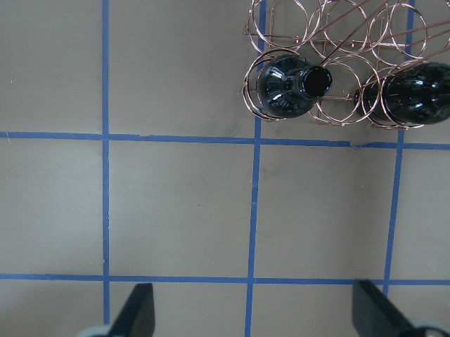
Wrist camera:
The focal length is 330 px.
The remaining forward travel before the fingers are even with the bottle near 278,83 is 0.20 meters.
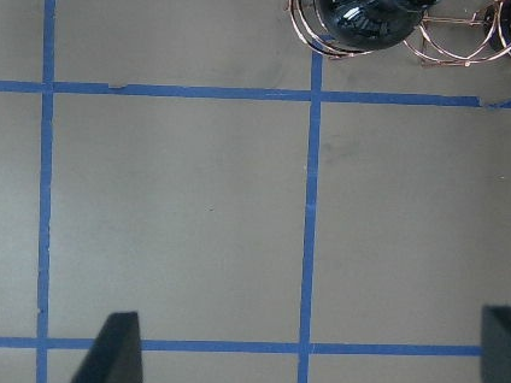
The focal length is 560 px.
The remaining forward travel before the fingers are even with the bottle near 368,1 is 0.18 meters.
